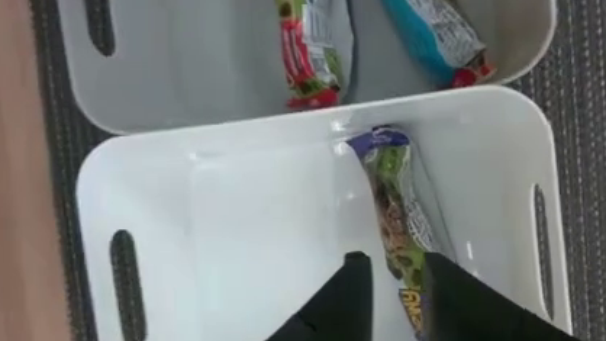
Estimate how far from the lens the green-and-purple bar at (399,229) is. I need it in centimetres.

Looks like 23.0 centimetres.

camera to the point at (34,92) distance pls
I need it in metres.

Roughly 0.312 metres from the viewpoint.

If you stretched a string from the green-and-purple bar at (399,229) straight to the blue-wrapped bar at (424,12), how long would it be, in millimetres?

Somewhere around 105 millimetres.

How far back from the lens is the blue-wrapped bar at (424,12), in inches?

About 8.8 inches from the camera.

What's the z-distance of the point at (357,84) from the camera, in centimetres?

The point at (357,84) sits about 25.7 centimetres away.

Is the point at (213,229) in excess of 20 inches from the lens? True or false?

false

